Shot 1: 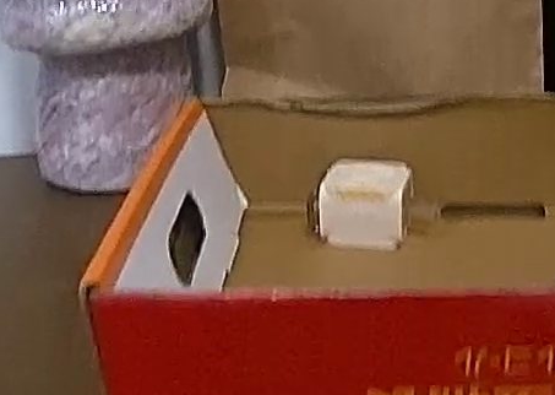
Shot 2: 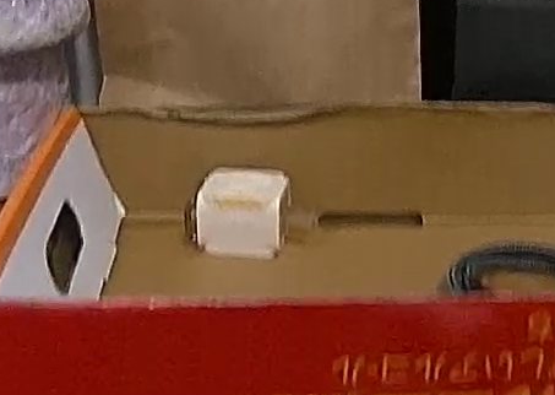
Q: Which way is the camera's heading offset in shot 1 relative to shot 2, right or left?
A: left
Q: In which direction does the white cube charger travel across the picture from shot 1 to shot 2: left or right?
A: left
